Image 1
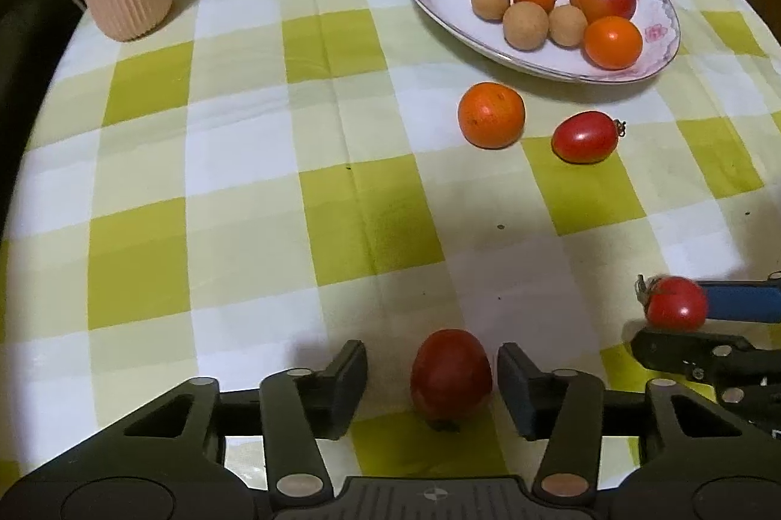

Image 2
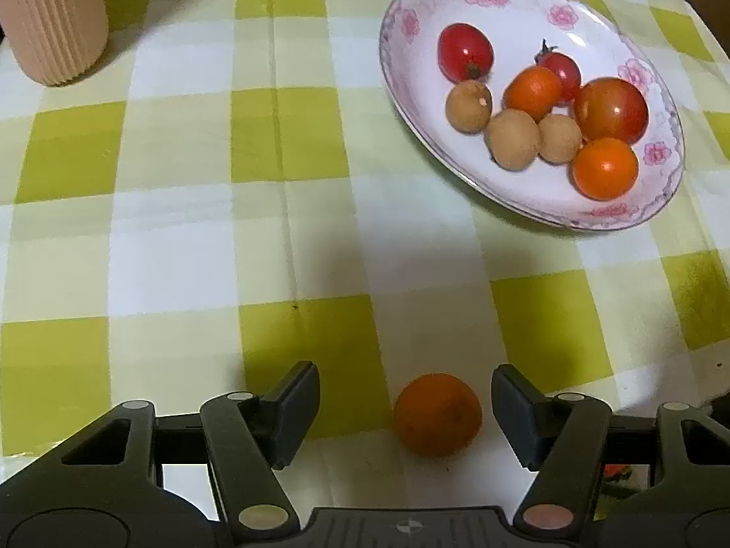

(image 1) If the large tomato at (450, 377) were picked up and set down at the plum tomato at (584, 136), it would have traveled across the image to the right.
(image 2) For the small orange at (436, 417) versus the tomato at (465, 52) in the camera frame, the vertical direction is down.
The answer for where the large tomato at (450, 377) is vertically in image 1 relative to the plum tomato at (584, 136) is down.
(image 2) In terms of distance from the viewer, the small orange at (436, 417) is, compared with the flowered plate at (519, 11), closer.
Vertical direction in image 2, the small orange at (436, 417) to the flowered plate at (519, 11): up.
